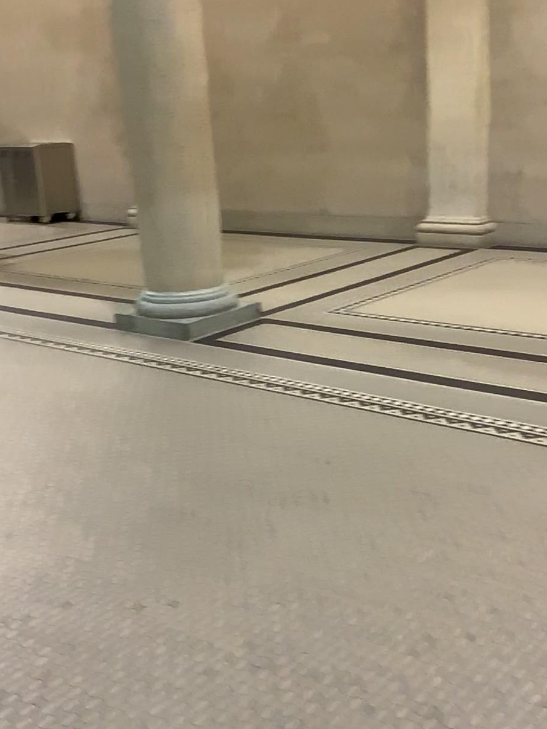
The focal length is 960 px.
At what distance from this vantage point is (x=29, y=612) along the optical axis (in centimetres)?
296

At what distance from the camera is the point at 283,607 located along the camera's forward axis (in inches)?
114

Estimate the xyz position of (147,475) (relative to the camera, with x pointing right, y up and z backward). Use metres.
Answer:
(-0.52, -0.46, -3.98)

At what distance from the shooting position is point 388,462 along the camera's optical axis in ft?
13.1

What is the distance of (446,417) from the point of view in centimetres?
445

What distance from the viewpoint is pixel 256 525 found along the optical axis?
3.46 metres

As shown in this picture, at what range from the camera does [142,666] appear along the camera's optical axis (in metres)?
2.64

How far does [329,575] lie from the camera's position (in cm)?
307

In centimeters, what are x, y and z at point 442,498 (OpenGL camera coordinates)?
(63, -50, -360)

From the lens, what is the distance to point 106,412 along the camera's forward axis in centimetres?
481

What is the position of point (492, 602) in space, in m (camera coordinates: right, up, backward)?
(0.65, -0.71, -2.85)

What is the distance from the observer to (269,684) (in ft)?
8.29
